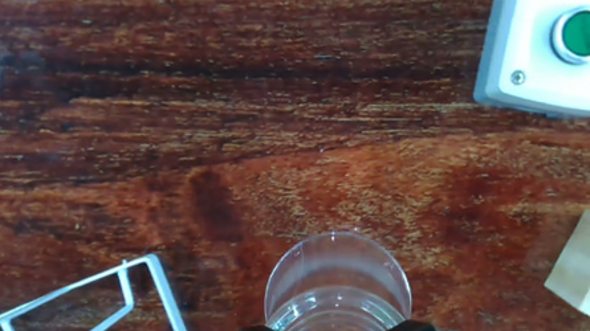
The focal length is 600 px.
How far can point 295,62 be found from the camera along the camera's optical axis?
1.344 ft

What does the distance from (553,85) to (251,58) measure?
0.642 ft

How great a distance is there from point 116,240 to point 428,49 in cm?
25.1

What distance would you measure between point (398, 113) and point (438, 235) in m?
0.088

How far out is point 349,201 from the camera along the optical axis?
409 mm

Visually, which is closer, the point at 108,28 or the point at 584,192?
the point at 584,192

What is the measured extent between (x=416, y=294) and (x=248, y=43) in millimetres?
207

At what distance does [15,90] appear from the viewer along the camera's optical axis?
427 millimetres

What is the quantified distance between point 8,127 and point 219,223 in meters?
0.158

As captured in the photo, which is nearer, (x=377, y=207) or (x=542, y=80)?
(x=542, y=80)

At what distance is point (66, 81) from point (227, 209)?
0.458 feet

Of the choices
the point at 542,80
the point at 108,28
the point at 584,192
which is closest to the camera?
the point at 542,80

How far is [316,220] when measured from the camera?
1.348 feet

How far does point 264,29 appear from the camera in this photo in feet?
1.348

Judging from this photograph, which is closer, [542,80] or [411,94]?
[542,80]

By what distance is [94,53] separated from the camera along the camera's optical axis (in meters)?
0.422

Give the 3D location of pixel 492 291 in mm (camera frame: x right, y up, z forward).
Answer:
(135, -87, 401)

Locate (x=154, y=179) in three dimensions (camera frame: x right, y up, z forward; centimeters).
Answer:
(-9.6, -1.0, 42.0)

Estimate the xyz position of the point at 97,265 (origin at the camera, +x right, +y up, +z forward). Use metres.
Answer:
(-0.136, -0.069, 0.425)

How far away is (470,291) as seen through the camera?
0.403 m

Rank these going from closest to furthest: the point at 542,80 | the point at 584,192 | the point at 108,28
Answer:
1. the point at 542,80
2. the point at 584,192
3. the point at 108,28

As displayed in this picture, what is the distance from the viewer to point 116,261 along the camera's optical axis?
424 millimetres

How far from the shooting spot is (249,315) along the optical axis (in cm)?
41.6
